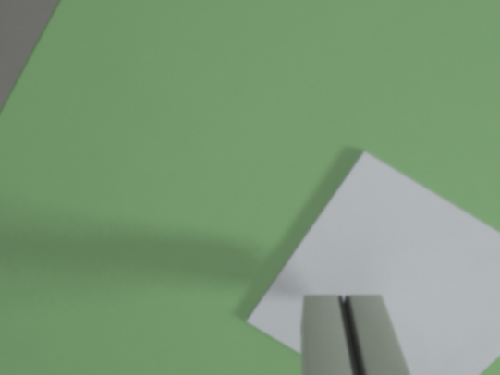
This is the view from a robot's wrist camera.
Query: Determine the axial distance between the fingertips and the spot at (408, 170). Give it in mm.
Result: About 24 millimeters
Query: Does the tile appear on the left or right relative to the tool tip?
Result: Right
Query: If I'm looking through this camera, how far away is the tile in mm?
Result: About 124 millimeters
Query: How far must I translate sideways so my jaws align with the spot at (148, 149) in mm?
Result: Left 61 millimeters
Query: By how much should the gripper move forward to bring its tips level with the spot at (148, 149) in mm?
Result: About 40 millimeters
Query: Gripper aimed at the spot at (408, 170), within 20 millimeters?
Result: Nope
